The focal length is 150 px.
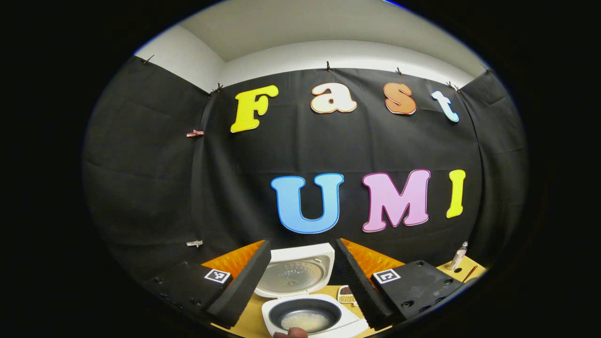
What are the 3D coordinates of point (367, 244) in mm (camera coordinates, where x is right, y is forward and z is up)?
(303, 552, -368)

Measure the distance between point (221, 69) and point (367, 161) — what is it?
1572mm

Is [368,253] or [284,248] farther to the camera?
[284,248]

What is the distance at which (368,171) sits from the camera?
0.601m

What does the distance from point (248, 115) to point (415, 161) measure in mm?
918

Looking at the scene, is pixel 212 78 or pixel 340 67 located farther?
pixel 212 78

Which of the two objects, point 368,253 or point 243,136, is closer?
point 368,253

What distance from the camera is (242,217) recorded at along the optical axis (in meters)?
0.688

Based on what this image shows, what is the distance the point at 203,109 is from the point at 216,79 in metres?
0.452

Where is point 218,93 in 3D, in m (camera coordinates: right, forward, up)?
(-0.643, 0.894, 0.708)

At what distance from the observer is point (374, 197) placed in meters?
0.579

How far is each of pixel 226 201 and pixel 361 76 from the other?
112.2 centimetres

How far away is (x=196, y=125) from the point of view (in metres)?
0.787

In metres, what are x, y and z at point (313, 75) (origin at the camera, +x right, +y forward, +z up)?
(0.079, 0.735, 0.674)

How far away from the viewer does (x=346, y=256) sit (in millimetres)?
102

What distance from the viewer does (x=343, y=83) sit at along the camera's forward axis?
2.250 feet

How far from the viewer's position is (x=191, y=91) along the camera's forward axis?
2.304 feet

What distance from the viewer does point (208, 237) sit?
0.667m

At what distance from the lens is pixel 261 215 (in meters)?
0.674

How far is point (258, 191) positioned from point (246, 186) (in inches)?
3.03

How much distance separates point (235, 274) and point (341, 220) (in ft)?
1.930

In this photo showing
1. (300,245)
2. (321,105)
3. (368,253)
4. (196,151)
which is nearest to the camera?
(368,253)

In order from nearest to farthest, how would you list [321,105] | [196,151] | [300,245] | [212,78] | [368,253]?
[368,253]
[300,245]
[321,105]
[196,151]
[212,78]
